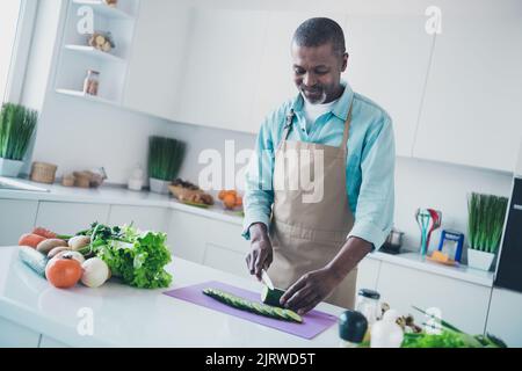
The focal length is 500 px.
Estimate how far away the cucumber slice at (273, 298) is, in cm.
133.0
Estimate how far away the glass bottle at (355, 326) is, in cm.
105.7
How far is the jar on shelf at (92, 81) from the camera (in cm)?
295.1
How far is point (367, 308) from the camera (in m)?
1.191
